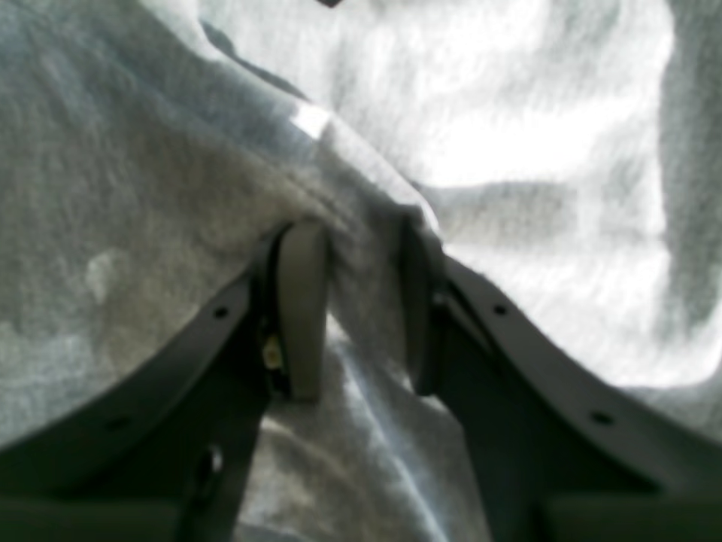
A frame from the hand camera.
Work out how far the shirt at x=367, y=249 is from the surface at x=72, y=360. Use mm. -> 85
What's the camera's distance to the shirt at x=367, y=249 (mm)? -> 105
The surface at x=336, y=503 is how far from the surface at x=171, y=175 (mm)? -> 96
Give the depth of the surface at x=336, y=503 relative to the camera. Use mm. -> 108
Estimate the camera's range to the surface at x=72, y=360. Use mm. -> 110
